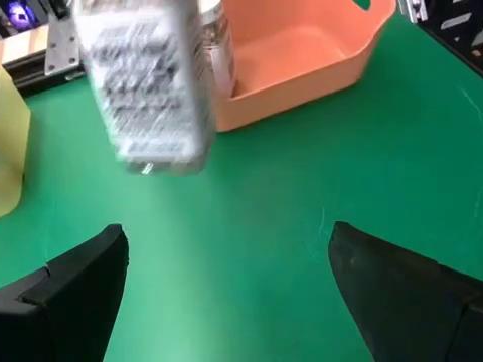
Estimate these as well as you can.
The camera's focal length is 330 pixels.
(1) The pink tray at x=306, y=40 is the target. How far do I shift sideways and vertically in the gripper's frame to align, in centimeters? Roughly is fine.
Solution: right by 11 cm / up by 8 cm
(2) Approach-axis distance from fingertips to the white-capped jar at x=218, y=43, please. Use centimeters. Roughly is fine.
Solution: 22 cm
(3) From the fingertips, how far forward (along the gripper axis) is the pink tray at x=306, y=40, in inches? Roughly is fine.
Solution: 12 in
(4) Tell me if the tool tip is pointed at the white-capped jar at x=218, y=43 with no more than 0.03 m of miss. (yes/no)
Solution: no
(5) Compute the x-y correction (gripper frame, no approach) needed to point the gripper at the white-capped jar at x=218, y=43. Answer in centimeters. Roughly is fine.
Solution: right by 1 cm / up by 7 cm
